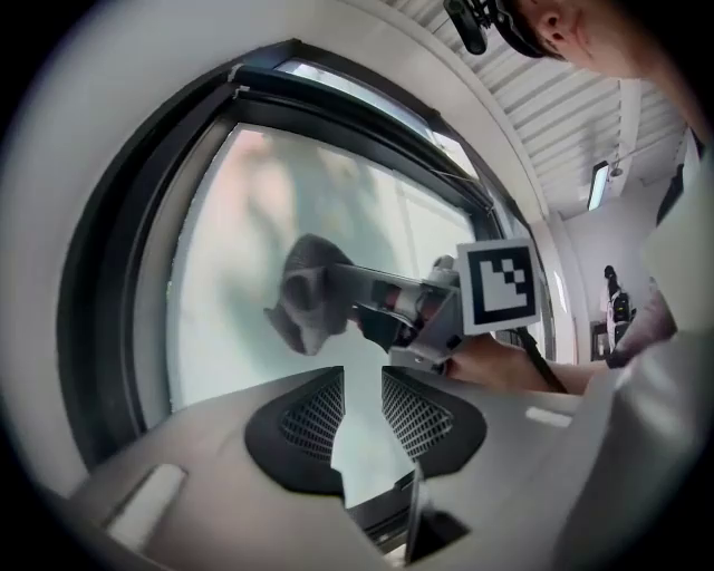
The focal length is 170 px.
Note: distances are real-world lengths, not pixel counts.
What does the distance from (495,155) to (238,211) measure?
2077mm

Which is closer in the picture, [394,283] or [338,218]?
[394,283]

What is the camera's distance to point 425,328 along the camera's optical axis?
4.51 inches

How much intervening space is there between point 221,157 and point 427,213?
0.498 metres

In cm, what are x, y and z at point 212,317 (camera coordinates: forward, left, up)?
(16.8, 18.0, -4.2)

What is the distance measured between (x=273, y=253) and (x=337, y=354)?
172mm

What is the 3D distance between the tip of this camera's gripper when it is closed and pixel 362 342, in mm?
153

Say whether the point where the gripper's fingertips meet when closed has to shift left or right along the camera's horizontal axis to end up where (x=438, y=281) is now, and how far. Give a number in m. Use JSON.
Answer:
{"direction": "right", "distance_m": 0.053}

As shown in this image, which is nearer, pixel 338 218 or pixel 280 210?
pixel 280 210

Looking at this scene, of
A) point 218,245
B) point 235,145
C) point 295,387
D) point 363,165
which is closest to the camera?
point 295,387

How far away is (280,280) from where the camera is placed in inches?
8.73

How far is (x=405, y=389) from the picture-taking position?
0.271 ft

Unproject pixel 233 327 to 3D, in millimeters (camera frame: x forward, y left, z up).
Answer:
(178, 156, -55)

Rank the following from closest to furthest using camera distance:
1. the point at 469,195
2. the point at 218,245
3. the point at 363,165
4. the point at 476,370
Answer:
the point at 476,370
the point at 218,245
the point at 363,165
the point at 469,195

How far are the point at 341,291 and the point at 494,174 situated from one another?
2222 millimetres

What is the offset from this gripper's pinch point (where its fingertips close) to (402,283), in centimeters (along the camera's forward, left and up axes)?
(2.6, -2.8, 5.3)

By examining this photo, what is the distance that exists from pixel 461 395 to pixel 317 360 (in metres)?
0.196

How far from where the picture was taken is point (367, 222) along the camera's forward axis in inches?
12.74

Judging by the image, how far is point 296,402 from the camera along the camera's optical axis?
0.211 ft

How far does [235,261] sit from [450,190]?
1.958 ft

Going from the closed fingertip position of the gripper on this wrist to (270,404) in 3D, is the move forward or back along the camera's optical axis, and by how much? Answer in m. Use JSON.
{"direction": "back", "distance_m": 0.051}

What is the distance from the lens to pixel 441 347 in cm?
11.0

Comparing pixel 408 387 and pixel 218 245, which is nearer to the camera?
pixel 408 387

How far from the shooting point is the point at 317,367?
217 mm

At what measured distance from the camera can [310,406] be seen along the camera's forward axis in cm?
7.2

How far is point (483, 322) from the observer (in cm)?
9.6

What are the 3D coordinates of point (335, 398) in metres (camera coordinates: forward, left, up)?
(0.095, 0.015, -0.074)
